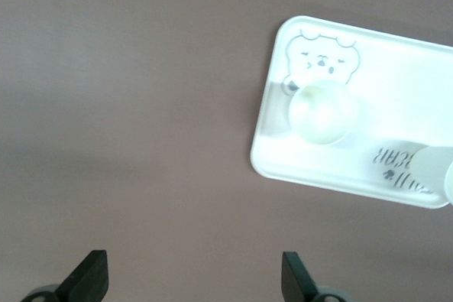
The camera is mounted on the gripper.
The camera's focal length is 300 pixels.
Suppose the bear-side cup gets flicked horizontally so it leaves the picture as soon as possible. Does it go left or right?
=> right
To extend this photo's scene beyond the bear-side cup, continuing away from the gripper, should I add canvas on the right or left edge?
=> right
